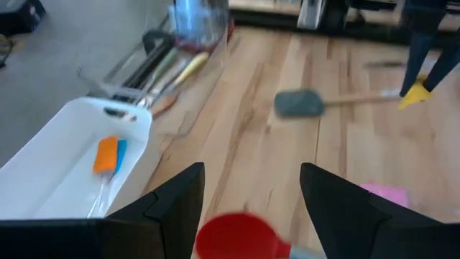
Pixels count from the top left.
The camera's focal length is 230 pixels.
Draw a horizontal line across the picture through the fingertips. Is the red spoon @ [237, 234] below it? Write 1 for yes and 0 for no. 1
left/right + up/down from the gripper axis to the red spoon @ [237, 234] Left: 0.4 cm and down: 13.5 cm
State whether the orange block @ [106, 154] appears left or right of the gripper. Left
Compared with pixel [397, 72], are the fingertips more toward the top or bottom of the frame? Bottom
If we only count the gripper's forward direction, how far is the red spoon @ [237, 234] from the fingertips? 10.2 cm
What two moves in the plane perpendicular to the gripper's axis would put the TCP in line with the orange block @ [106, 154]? Left: 19.7 cm and down: 9.4 cm
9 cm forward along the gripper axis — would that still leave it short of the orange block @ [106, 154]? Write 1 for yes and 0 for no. 1
